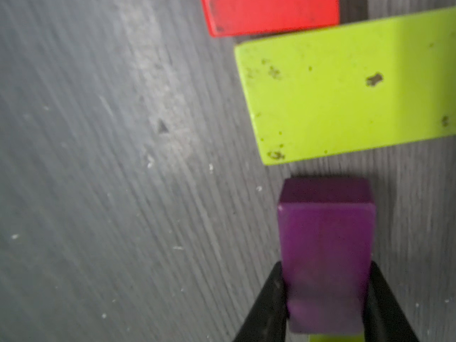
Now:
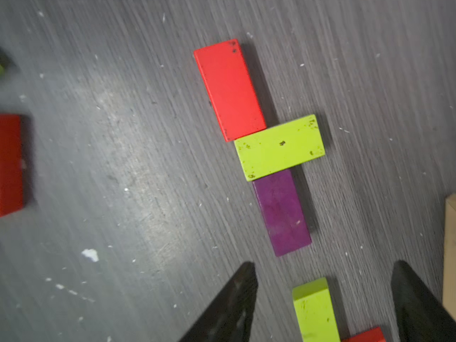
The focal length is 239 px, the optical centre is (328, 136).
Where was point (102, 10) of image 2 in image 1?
out of view
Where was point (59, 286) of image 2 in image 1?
out of view
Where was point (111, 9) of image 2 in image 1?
out of view
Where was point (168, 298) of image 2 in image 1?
[87, 308]
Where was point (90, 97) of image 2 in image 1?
out of view
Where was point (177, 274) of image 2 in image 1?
[102, 279]
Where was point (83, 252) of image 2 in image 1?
out of view
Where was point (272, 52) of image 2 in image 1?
out of view
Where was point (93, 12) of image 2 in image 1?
out of view
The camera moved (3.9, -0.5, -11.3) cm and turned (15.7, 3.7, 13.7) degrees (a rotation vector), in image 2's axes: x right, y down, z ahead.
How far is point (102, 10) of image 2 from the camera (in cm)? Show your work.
Same point in image 1: out of view, so can't triangulate
Depth: about 15.8 cm
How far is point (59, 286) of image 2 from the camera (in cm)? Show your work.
Same point in image 1: out of view, so can't triangulate
Depth: about 16.4 cm
